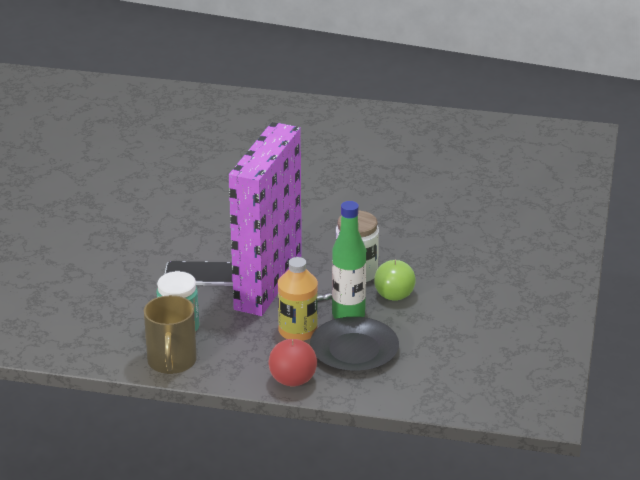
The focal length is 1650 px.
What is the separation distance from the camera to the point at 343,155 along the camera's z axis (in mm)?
3452

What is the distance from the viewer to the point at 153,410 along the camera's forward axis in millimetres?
3829

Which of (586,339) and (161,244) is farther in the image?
(161,244)

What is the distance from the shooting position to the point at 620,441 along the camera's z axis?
12.258 ft

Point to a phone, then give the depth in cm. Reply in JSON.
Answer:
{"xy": [204, 272], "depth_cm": 308.1}

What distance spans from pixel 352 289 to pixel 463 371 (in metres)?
0.25

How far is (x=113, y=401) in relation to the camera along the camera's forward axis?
3857 mm

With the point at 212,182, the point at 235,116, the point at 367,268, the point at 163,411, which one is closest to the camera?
the point at 367,268

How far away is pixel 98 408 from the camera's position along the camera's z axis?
383.5cm

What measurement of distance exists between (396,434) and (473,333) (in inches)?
34.31

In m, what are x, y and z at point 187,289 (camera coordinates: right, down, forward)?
(-0.231, 0.086, 2.875)

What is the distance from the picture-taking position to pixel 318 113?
360.1 centimetres

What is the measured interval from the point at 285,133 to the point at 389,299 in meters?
0.36

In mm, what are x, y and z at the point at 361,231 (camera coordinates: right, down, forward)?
(75, -15, 2998)

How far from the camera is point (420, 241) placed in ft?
10.44

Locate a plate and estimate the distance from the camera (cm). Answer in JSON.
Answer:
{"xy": [354, 343], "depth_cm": 290.6}

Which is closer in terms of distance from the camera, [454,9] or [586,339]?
[586,339]

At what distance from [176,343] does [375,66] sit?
2582 millimetres

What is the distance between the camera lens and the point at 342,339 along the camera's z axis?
291.6 cm
